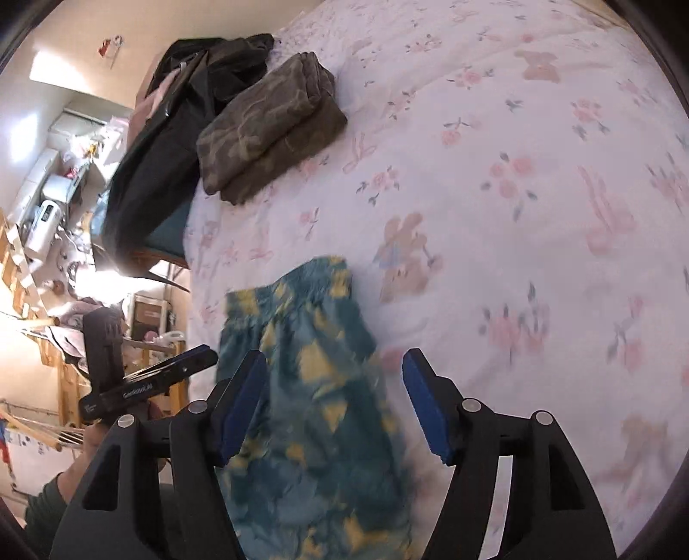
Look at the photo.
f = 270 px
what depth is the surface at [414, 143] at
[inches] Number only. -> 8.6
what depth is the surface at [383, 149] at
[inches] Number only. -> 9.6
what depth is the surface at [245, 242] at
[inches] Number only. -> 14.9
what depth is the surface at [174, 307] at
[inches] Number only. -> 82.5
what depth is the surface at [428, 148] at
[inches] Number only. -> 8.2
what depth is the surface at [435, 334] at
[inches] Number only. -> 6.9
